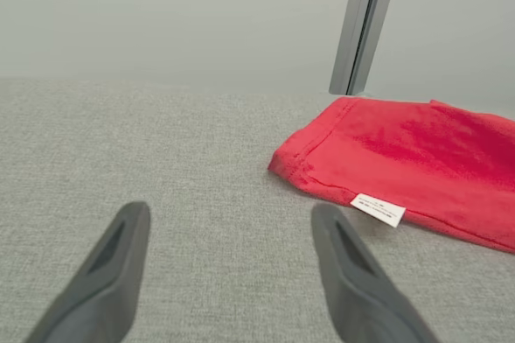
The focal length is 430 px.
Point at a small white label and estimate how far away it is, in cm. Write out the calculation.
Location: (383, 210)
Edge pixels: (357, 196), (401, 218)
Span in the image = √((401 − 357)² + (218 − 196)²) = 49 px
Physical span ≈ 2.7 cm
Depth = focal length × physical span / span in the image = 430 × 2.7 / 49 = 23.7 cm
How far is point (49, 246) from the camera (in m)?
0.22
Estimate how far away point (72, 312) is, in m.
0.07
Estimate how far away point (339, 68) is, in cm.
70.9
